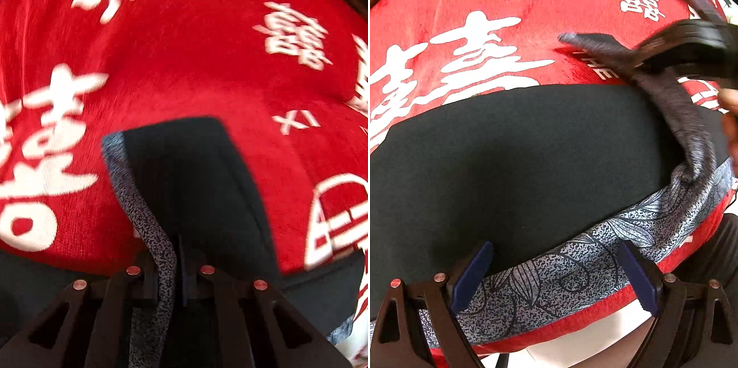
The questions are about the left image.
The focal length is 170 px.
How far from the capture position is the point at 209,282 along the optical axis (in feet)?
0.231

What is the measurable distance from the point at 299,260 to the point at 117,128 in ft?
0.850

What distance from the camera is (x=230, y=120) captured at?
22.9 cm

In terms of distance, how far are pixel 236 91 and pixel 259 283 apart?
12.20 inches

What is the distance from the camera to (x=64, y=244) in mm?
127

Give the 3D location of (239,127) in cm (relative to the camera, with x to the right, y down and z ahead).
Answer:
(7.8, -7.8, 22.4)

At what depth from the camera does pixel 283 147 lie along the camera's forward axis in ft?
0.745

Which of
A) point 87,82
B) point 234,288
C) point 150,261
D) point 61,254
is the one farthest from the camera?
point 87,82

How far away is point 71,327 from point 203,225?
0.387 feet

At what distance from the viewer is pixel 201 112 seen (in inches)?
9.11

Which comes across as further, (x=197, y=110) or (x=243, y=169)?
(x=197, y=110)

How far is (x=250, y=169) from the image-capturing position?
18.4 centimetres

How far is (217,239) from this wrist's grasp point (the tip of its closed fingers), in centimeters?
3.7

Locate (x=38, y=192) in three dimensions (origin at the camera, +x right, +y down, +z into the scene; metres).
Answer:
(-0.169, 0.008, 0.151)

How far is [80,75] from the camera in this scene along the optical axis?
0.695 ft

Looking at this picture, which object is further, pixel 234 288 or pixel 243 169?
pixel 243 169

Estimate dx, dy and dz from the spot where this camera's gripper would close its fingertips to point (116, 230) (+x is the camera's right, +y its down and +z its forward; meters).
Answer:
(-0.049, -0.002, 0.012)

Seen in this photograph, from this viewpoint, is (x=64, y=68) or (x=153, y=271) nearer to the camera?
(x=153, y=271)

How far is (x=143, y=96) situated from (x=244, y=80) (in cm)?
19.6

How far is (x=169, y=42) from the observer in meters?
0.212

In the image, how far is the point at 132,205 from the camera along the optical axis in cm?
11.4

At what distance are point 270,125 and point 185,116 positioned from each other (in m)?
0.144

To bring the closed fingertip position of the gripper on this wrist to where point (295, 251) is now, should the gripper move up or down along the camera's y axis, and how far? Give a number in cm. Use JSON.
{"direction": "down", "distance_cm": 2.4}

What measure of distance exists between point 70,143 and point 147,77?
0.162 meters

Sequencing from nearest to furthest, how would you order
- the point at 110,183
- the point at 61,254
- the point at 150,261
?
the point at 150,261
the point at 61,254
the point at 110,183

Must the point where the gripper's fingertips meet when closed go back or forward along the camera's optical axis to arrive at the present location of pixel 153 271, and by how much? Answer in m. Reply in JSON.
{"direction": "back", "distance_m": 0.048}

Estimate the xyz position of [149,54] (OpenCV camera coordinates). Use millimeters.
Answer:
(-50, -209, 220)
